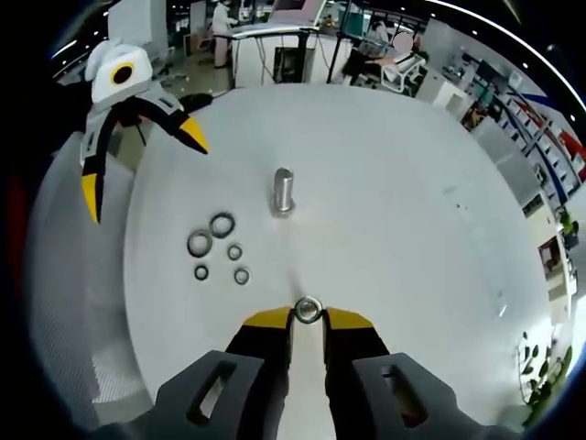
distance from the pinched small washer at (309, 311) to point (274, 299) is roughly 87 mm
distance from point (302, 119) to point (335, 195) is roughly 197 mm
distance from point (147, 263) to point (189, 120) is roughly 183 mm
